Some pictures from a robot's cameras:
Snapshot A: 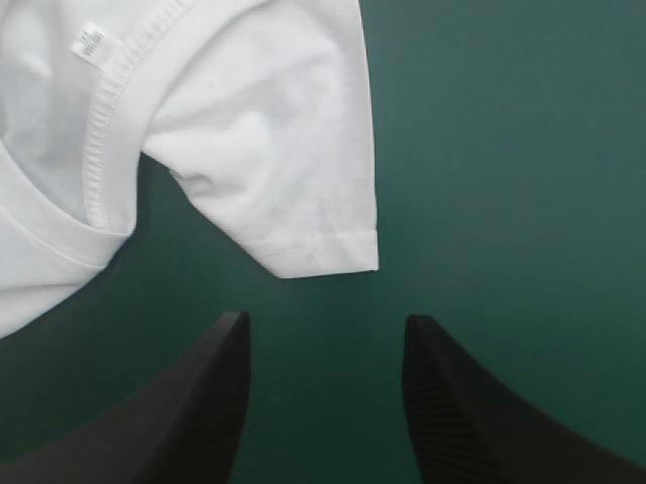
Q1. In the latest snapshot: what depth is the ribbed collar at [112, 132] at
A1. I'd say 0.241 metres.

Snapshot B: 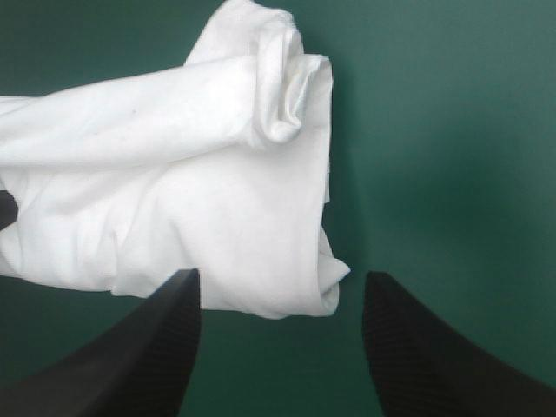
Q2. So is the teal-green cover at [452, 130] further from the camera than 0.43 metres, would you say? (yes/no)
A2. No.

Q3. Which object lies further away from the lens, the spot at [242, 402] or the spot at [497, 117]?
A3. It's the spot at [242, 402].

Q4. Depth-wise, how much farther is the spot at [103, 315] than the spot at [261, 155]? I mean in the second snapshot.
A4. Looks like 0.094 metres.

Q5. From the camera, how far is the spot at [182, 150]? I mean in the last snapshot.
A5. 0.225 metres, roughly.

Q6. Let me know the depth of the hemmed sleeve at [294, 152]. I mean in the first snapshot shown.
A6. Looks like 0.242 metres.

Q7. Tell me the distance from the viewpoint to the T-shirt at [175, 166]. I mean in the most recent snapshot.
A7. It's 0.238 metres away.

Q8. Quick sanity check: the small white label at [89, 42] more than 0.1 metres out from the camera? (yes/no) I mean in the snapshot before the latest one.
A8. Yes.

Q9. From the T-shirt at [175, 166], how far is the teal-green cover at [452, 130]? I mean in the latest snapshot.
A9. About 0.144 metres, straight-line.

